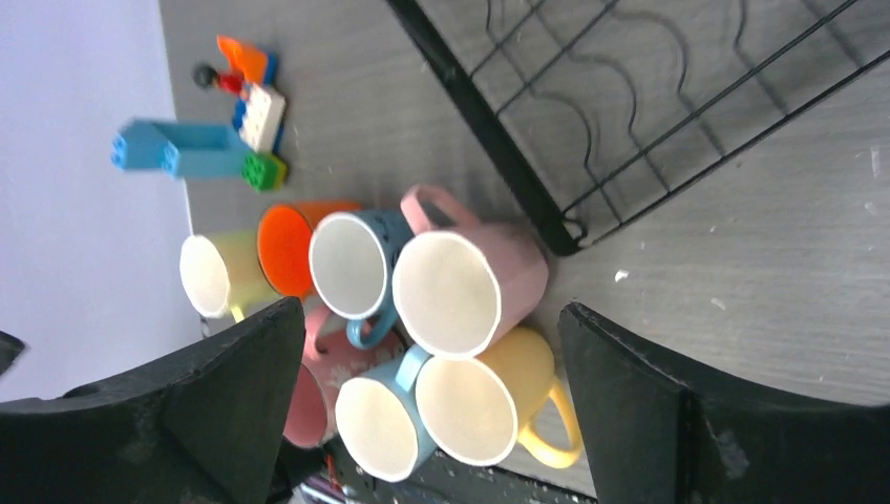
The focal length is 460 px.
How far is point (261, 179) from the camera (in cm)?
49.0
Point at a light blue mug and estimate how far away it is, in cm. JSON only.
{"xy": [390, 445], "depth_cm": 34.6}
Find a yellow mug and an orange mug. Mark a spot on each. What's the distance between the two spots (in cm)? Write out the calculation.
Yellow mug: pixel (483, 394), depth ≈ 30.5 cm
Orange mug: pixel (289, 221), depth ≈ 41.6 cm
Offset across the image ≈ 20.9 cm
Depth offset = 41.6 − 30.5 = 11.1 cm
Straight-line distance = √(offset across the image² + depth offset²) = √(20.9² + 11.1²) = 23.7 cm
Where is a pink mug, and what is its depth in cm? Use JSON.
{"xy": [335, 361], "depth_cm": 39.1}
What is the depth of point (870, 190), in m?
0.254
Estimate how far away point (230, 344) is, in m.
0.101
